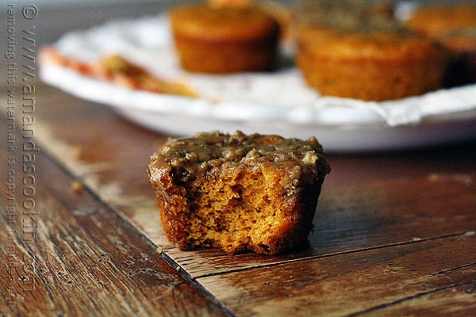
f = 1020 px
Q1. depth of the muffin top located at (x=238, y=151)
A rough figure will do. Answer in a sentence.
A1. It's 39 centimeters away.

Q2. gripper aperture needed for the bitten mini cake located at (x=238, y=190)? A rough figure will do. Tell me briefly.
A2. Somewhere near 6 centimeters.

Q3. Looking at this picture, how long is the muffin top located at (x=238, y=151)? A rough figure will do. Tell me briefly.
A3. 6 centimeters or so.

